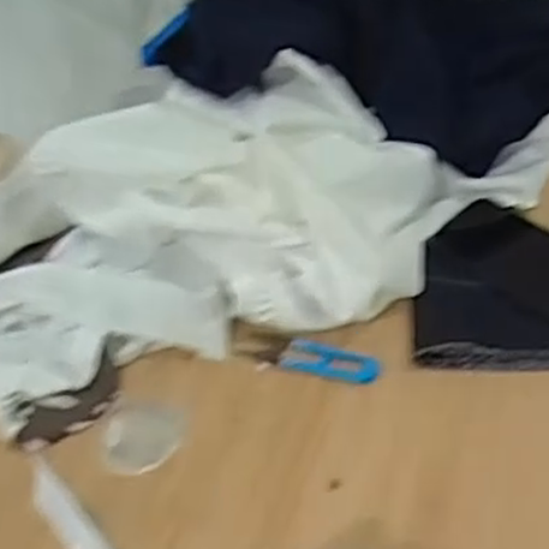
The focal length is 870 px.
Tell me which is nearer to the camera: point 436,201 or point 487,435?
point 487,435

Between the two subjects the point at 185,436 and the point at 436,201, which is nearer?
the point at 185,436

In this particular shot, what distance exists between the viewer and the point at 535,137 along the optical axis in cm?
80.4

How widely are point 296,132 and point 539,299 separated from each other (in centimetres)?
24.3

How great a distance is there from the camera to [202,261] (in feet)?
2.471

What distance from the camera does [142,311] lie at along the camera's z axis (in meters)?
0.745

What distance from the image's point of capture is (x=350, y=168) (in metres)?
0.726

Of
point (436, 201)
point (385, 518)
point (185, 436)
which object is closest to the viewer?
point (385, 518)

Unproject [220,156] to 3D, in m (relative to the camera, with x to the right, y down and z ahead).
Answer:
(-0.043, -0.099, 0.737)

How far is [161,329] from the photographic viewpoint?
74.6 cm

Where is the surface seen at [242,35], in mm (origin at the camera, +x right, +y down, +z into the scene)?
(-27, -207, 760)

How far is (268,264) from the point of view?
735mm

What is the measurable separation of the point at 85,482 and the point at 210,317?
162mm

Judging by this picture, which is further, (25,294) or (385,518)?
(25,294)

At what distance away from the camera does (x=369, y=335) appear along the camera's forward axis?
71.3 cm

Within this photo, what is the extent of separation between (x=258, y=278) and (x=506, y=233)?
0.743 ft

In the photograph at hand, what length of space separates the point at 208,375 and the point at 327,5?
1.109ft

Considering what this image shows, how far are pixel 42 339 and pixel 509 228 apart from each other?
414 millimetres

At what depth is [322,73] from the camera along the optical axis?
29.28 inches

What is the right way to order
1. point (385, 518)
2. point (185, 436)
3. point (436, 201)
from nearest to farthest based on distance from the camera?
1. point (385, 518)
2. point (185, 436)
3. point (436, 201)

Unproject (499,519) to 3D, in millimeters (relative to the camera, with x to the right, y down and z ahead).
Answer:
(158, 173, 601)

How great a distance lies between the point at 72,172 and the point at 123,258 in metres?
0.083

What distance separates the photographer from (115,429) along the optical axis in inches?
27.96
